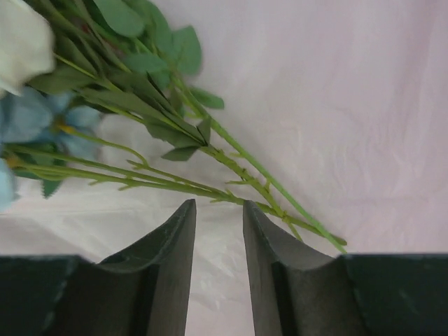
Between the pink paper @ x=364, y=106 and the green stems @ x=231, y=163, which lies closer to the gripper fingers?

The green stems.

